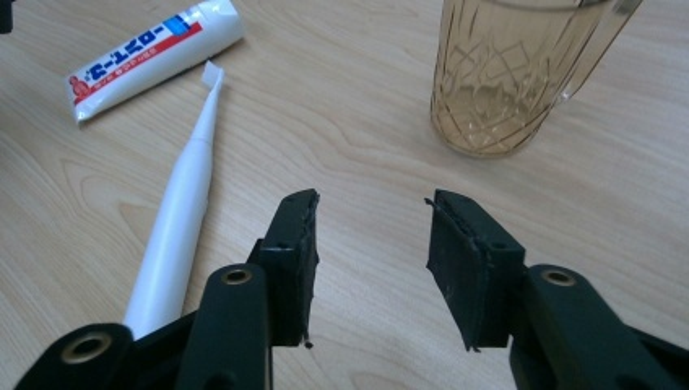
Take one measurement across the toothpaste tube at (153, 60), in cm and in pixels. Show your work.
Real size ≈ 4.0 cm
Edge pixels: (140, 34), (163, 80)
Size in pixels = √((163 - 140)² + (80 - 34)²) = 51 px
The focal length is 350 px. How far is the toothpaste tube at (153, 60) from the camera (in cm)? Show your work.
Depth = focal length × real size / size in pixels = 350 × 4.0 / 51 = 27.5 cm
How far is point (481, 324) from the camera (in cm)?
7.4
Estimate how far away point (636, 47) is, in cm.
27.5
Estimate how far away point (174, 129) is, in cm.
26.6
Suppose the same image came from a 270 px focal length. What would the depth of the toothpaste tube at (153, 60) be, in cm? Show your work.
Depth = focal length × real size / size in pixels = 270 × 4.0 / 51 = 21.2 cm
